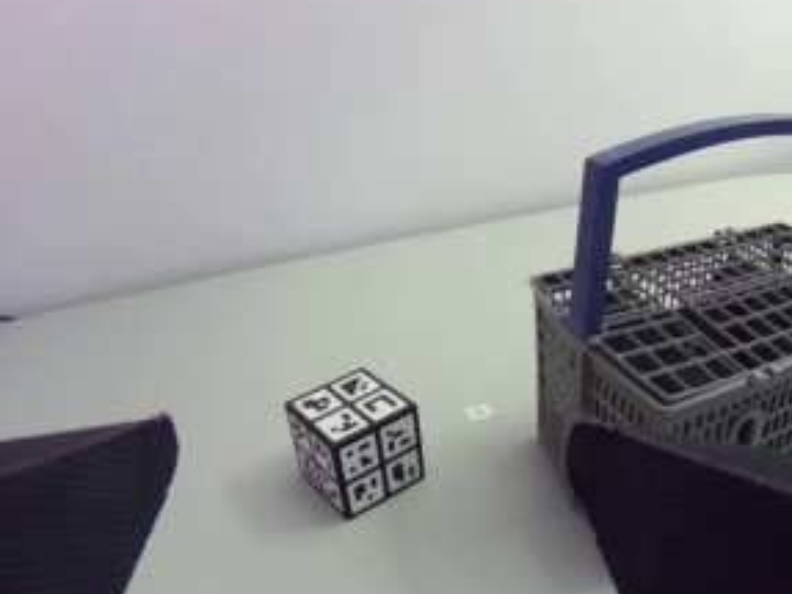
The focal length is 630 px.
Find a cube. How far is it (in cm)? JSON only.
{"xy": [351, 418], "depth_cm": 36.1}
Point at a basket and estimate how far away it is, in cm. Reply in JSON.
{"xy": [724, 338], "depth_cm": 27.4}
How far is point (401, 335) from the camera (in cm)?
56.4
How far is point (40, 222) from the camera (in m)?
0.698
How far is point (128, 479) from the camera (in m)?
0.084
